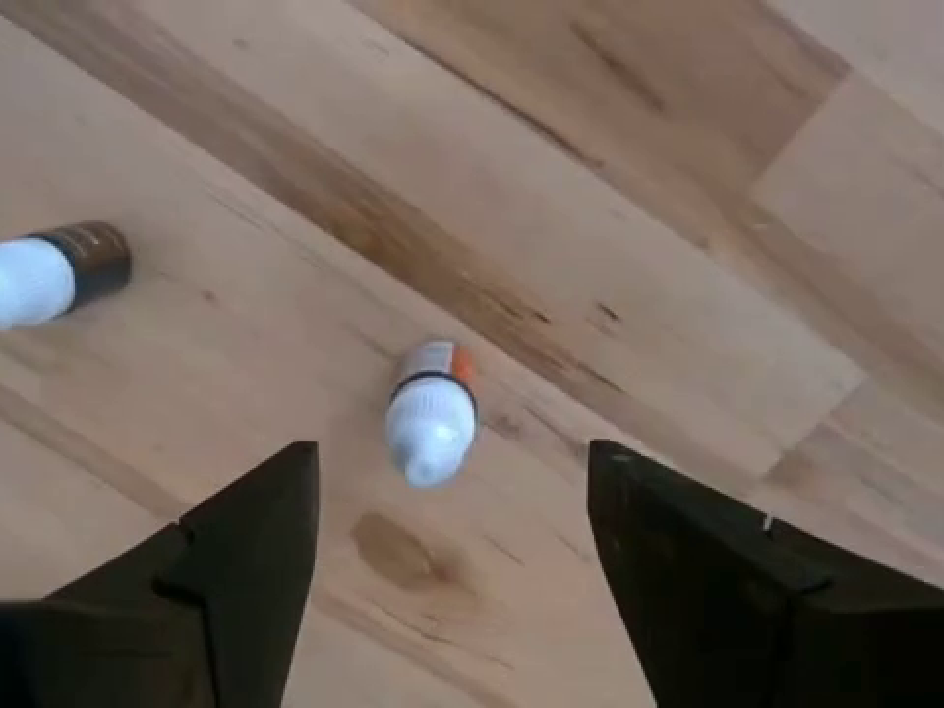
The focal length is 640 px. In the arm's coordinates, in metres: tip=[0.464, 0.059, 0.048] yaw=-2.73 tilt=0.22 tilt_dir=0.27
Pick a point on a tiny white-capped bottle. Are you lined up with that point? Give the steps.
Tiny white-capped bottle: at (429, 412)
Where the gripper would land: (472, 429)
Gap right in the picture ≈ -0.008 m
Gap up in the picture ≈ 0.004 m
Picture right, in the arm's axes = (cos(yaw), sin(yaw)) = (cos(-2.73), sin(-2.73)) = (-0.916, -0.400)
Picture up, in the arm's axes = (-sin(yaw), cos(yaw)) = (0.400, -0.916)
Move = gap right × picture right + gap up × picture up = -0.008 × (-0.916, -0.400) + 0.004 × (0.400, -0.916) = (0.009, 0.000) m
Goal = tip + move = (0.464, 0.059) + (0.009, 0.000) = (0.473, 0.059) m
Distance to move = √(0.009² + 0.000²) = 0.009 m
Lined up (within 0.02 m)? 0.009 < 0.02, so yes
